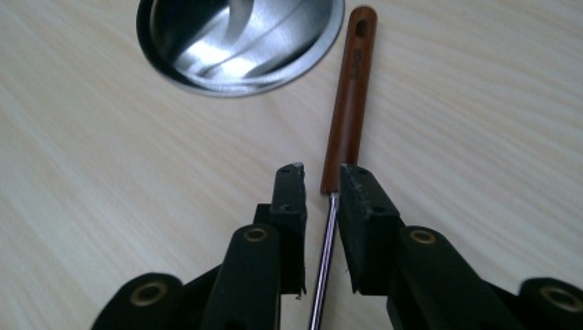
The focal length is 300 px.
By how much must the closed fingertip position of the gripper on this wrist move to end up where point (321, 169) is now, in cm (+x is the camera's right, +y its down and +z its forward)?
(0.8, -0.6, 5.8)

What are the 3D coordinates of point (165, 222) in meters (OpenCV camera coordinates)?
(-0.070, 0.032, 0.168)

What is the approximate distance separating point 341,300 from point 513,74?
16.7cm

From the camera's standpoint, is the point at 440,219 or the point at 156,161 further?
the point at 156,161

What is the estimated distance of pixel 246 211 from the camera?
16.6cm

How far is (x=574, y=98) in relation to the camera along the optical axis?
0.17 meters

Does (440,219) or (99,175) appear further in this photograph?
(99,175)

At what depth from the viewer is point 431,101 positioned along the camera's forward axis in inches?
7.00

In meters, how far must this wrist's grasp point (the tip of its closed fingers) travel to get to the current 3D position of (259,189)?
0.06

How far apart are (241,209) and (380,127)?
0.306 feet

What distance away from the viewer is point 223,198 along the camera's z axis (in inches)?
6.66

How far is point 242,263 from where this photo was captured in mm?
62

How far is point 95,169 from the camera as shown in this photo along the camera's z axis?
0.595 feet

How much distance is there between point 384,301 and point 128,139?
0.571 feet

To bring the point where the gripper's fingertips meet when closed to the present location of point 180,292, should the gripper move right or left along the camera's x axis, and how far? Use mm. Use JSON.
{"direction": "left", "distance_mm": 30}

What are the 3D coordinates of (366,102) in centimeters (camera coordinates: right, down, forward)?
(4.6, -3.8, 18.1)

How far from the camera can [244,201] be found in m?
0.17

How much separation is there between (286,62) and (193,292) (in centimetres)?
16.1

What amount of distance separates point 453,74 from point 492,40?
3.7 cm

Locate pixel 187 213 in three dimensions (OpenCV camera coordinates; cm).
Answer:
(-5.8, 2.7, 16.8)

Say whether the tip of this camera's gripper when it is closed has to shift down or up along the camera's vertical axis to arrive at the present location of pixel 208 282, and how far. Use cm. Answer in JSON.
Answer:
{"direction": "down", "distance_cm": 1.8}

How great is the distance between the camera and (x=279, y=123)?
0.18 meters

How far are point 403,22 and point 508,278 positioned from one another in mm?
162

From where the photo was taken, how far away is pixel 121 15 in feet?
0.72
